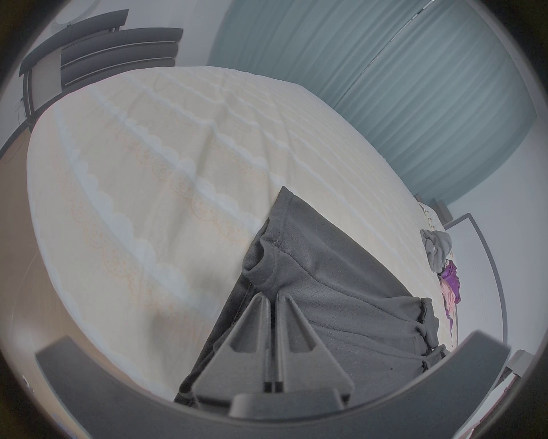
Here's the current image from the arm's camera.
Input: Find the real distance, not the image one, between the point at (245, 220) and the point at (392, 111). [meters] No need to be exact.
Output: 1.70 meters
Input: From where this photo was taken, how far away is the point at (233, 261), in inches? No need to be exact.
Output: 4 inches
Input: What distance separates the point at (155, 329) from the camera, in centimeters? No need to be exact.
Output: 6 centimeters
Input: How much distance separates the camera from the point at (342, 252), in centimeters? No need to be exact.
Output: 17 centimeters
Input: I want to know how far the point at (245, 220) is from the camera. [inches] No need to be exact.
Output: 5 inches
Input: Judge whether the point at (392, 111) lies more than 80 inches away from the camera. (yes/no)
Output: no
